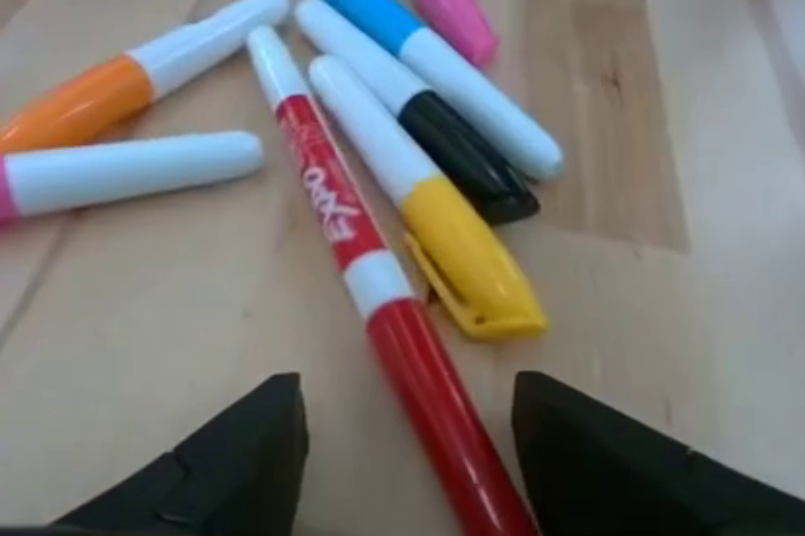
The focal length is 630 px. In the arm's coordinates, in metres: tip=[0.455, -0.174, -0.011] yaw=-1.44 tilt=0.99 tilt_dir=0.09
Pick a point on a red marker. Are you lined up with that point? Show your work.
Red marker: pixel (482, 494)
Where the gripper would land, going straight down: (413, 405)
Error right in the image ≈ 0.009 m
Error up in the image ≈ -0.017 m
Image right, in the arm's axes = (cos(yaw), sin(yaw)) = (cos(-1.44), sin(-1.44)) = (0.130, -0.991)
Image up, in the arm's axes = (-sin(yaw), cos(yaw)) = (0.991, 0.130)
Move = error right × image right + error up × image up = 0.009 × (0.130, -0.991) + (-0.017) × (0.991, 0.130) = (-0.016, -0.011) m
Goal = tip + move = (0.455, -0.174) + (-0.016, -0.011) = (0.439, -0.185) m
Distance to move = √((-0.016)² + (-0.011)²) = 0.019 m
Lined up (within 0.02 m)? 0.019 < 0.02, so yes
